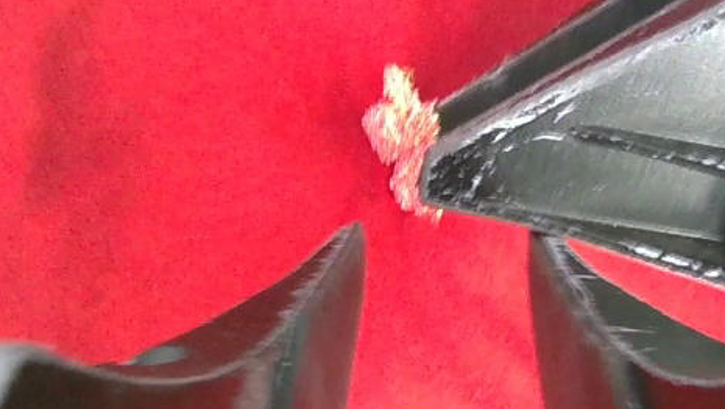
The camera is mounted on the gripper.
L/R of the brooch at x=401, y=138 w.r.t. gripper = Left.
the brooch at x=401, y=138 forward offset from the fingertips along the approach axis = 3 centimeters.
